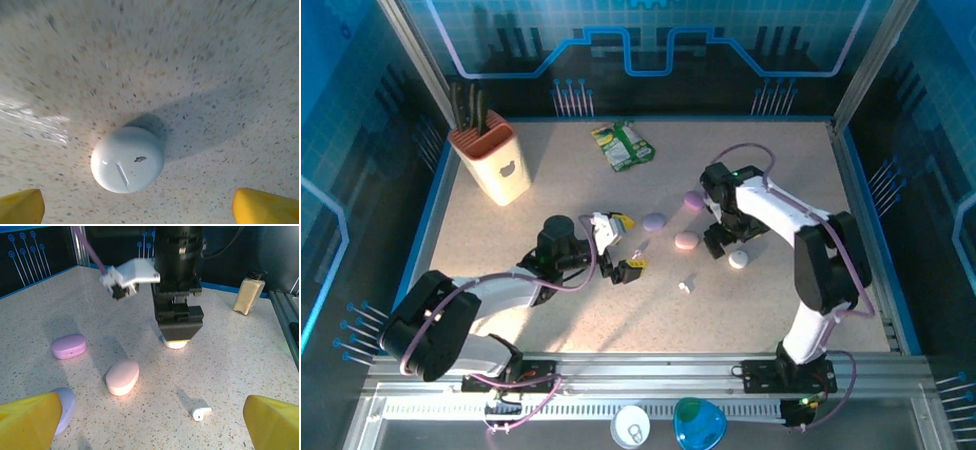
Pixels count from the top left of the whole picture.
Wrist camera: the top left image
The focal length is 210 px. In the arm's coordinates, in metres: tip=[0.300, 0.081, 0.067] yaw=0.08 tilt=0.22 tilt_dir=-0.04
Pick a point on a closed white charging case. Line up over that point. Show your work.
Closed white charging case: at (128, 159)
Where the gripper would land: (124, 154)
Offset right in the image ≈ 0.002 m
Offset up in the image ≈ -0.004 m
Image right, in the arm's axes = (cos(yaw), sin(yaw)) = (cos(0.08), sin(0.08)) = (0.997, 0.080)
Image up, in the arm's axes = (-sin(yaw), cos(yaw)) = (-0.080, 0.997)
Move = offset right × image right + offset up × image up = 0.002 × (0.997, 0.080) + (-0.004) × (-0.080, 0.997) = (0.002, -0.004) m
Goal = tip + move = (0.300, 0.081) + (0.002, -0.004) = (0.302, 0.077) m
Distance to move = √(0.002² + (-0.004)²) = 0.004 m
Lined up before moving (within 0.02 m)? 0.004 < 0.02, so yes
